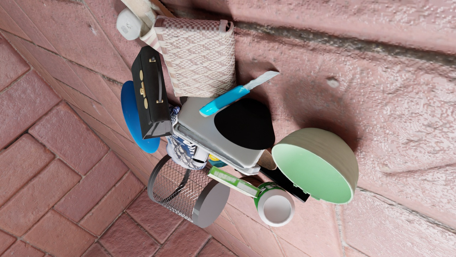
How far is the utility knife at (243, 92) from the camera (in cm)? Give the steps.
Edge pixels: (201, 115), (272, 71)
True size parallel to the image plane ≈ 15.3 cm
Apparent size = √((272 − 201)² + (115 − 71)²) = 84 px
Focal length ≈ 330 px
Distance from the camera = focal length × true size / apparent size = 330 × 15.3 / 84 = 60.1 cm
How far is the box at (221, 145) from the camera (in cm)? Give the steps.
Edge pixels: (181, 108), (261, 155)
True size parallel to the image plane ≈ 20.5 cm
Apparent size = √((261 − 181)² + (155 − 108)²) = 93 px
Distance from the camera = focal length × true size / apparent size = 330 × 20.5 / 93 = 72.7 cm
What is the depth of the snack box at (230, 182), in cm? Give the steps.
Edge pixels: (209, 171), (258, 194)
True size parallel to the image plane ≈ 14.5 cm
Apparent size = √((258 − 209)² + (194 − 171)²) = 54 px
Distance from the camera = focal length × true size / apparent size = 330 × 14.5 / 54 = 88.6 cm
